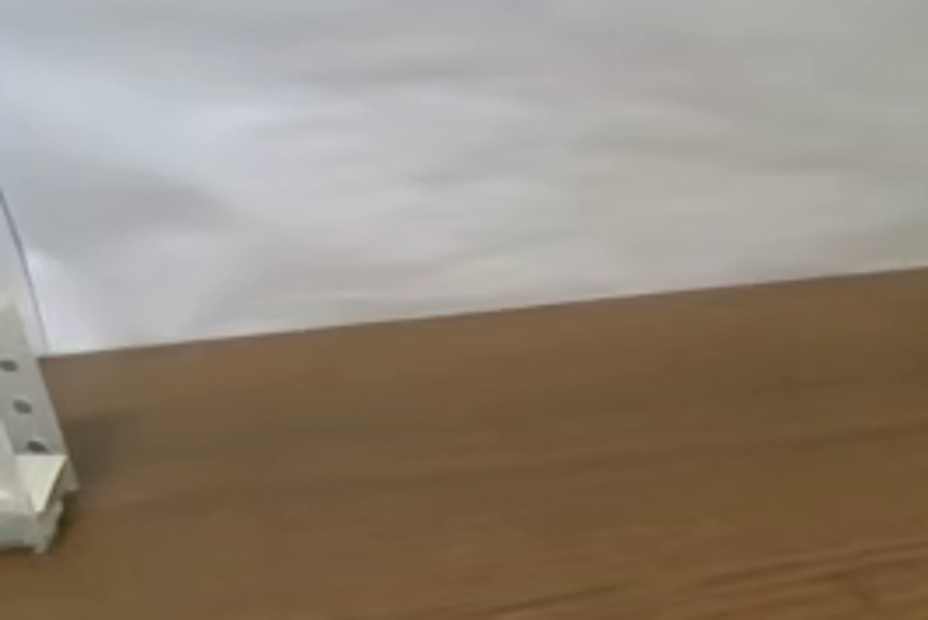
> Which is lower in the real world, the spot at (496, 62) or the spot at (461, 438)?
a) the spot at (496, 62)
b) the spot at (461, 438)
b
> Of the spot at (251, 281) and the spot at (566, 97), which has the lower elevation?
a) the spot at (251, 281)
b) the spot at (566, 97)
a
